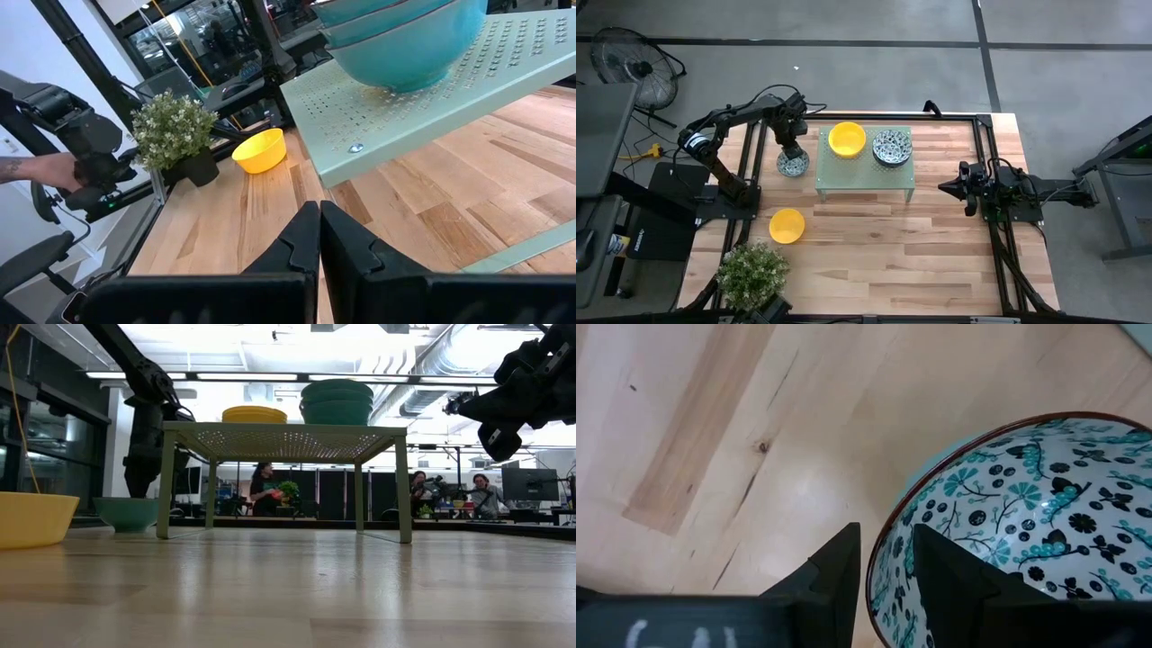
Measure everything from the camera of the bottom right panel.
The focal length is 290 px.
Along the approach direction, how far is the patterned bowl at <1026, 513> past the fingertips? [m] To be level with the patterned bowl at <1026, 513>, the gripper must still advance 0.036 m.
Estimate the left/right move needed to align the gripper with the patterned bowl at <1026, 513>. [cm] Measured sideways from the fingers, the position of the patterned bowl at <1026, 513> is 7.0 cm right.
